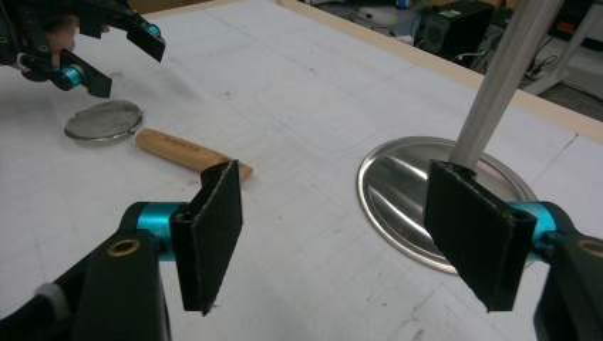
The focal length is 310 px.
(1) How far into the scene is the point at (430,310), counting from the camera?
A. 403 millimetres B. 187 millimetres C. 869 millimetres D. 1872 millimetres
Solution: B
(2) Work out whether the point at (569,181) or the point at (17,277) is the more distant one.
A. the point at (569,181) B. the point at (17,277)
Solution: A
(3) I want to know how far the point at (408,19) is from the camera.
A. 3590 millimetres B. 1583 millimetres C. 2384 millimetres
Solution: C
